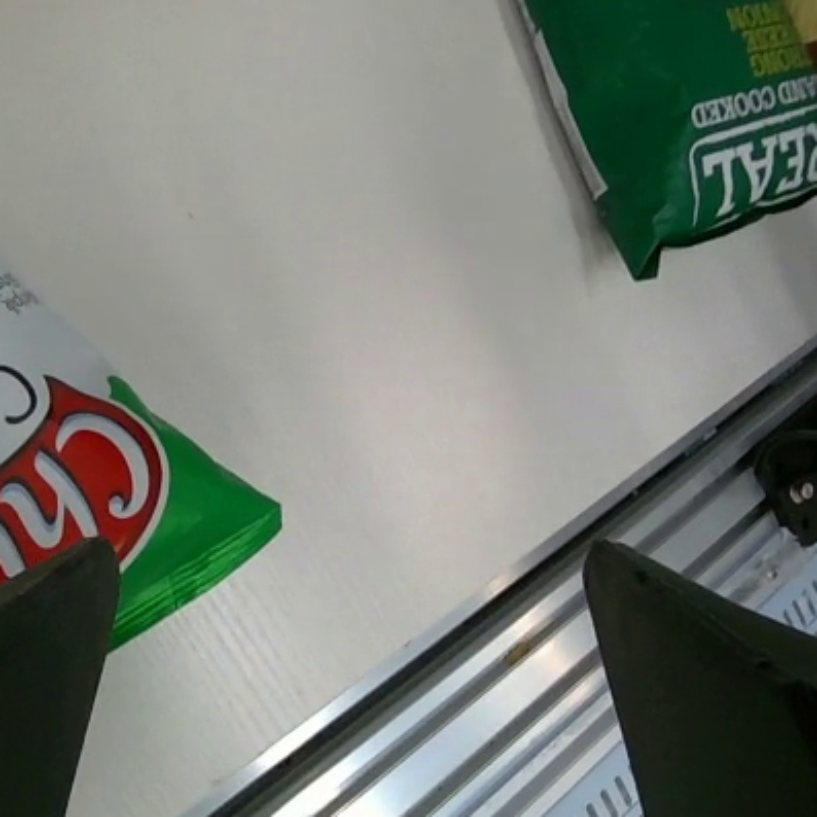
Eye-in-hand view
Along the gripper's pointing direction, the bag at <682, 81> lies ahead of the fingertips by 13 in.
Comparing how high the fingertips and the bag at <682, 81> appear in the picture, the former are lower.
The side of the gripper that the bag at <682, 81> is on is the right.
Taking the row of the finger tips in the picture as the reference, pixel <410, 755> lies below it.
